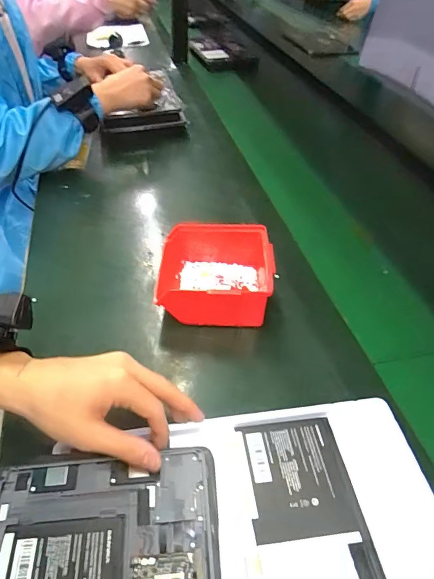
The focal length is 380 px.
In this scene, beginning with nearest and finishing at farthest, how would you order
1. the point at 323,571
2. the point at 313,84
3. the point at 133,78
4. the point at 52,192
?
the point at 323,571, the point at 52,192, the point at 133,78, the point at 313,84

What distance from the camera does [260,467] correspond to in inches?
13.48

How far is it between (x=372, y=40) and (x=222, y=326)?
0.782 m

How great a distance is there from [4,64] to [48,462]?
2.421 feet

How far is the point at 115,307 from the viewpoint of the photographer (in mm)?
499

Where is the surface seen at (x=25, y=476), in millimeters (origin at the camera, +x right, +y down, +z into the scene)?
(-157, 153, 302)

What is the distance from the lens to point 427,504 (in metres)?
0.319

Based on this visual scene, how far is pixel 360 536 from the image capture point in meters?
0.308

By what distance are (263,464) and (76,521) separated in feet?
0.533

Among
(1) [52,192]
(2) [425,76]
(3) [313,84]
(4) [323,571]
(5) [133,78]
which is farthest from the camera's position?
(3) [313,84]

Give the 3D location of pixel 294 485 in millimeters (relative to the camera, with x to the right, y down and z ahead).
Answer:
(67, 170, 333)

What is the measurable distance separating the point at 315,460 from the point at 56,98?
0.656m

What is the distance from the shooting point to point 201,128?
0.865 metres

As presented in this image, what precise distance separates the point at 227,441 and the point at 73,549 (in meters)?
0.151

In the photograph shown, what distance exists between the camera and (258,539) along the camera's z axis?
30.4cm

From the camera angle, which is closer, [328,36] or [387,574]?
[387,574]

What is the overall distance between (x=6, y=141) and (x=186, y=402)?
531 mm

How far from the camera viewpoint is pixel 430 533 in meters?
0.307

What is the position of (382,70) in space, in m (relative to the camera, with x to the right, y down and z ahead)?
(0.363, -0.483, 0.880)

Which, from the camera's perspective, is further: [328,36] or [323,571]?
[328,36]

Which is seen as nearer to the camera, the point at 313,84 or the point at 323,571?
the point at 323,571

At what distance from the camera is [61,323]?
19.35 inches

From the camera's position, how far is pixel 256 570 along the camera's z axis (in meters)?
0.289
